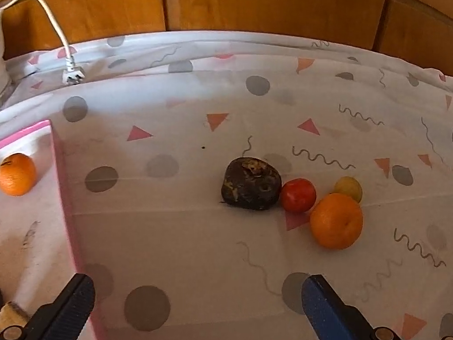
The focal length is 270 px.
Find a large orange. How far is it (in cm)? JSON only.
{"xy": [336, 221], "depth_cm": 17.2}
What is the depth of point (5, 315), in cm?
12.6
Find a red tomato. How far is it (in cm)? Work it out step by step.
Position in the image: (297, 195)
Opposite edges: (298, 178), (298, 214)
Apparent size = 214 - 178 = 36 px
Physical size ≈ 2.8 cm
Distance = focal length · physical size / apparent size = 270 · 2.8 / 36 = 21.0 cm
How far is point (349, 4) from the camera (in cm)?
32.6
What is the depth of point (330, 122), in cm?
28.6
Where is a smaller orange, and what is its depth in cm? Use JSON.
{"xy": [17, 173], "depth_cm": 20.1}
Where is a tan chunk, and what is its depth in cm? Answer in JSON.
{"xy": [8, 316], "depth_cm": 12.6}
